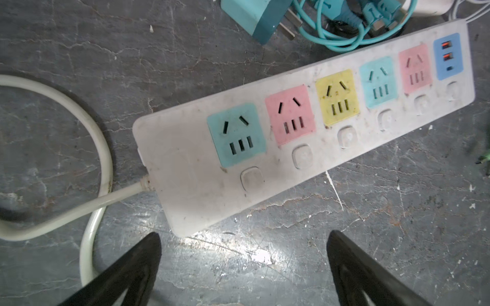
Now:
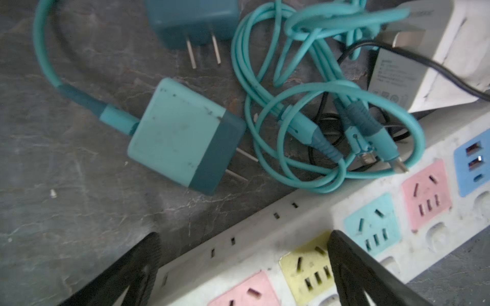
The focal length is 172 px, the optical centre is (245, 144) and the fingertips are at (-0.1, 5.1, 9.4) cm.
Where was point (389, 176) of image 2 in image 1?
[391, 43]
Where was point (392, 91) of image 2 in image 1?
out of view
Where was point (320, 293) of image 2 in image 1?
[340, 120]
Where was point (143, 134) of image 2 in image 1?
out of view
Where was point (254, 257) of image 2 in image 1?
[300, 73]
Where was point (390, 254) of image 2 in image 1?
[389, 107]
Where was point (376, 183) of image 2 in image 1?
[382, 47]
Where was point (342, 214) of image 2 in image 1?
[359, 61]
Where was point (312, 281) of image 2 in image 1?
[336, 108]
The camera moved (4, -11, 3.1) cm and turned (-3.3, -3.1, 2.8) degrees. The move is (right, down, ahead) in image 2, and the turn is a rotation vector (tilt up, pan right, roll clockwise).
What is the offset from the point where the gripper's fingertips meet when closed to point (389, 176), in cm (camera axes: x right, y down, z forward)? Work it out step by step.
In image 1: (391, 43)
Lens distortion: small
With the camera's turn undone = (391, 43) rotated by (3.3, 3.1, -2.8) degrees = (408, 16)
Parallax in y = 16 − 176 = -160 px
Pixels from centre = 16 − 144 = -128 px
Depth = (focal length × move down − pixels from centre × move ahead) / parallax = (172 × (-11) − (-128) × 3.1) / (-160) = (-1892 − (-396.8)) / (-160) = -1495.2 / (-160) = 9.3 cm
Right of the camera ≈ 7.9 cm
Down from the camera ≈ 1.6 cm
Offset = (right, down, depth) − fingertips = (7.9, 1.6, 9.3) − (-0.1, 5.1, 9.4) = (8.0, -3.5, -0.1) cm
Between the fingers? no
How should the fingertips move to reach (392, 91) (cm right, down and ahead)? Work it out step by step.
In image 1: out of view, so can't triangulate
Estimated depth ≈ 10.8 cm
Right of the camera = (x − centre x) × depth / focal length = (392 − 245) × 10.8 / 172 = 9.2 cm
Down from the camera = (y − centre y) × depth / focal length = (91 − 144) × 10.8 / 172 = -3.3 cm
Offset = (right, down, depth) − fingertips = (9.2, -3.3, 10.8) − (-0.1, 5.1, 9.4) = (9.3, -8.4, 1.4) cm
Between the fingers? no
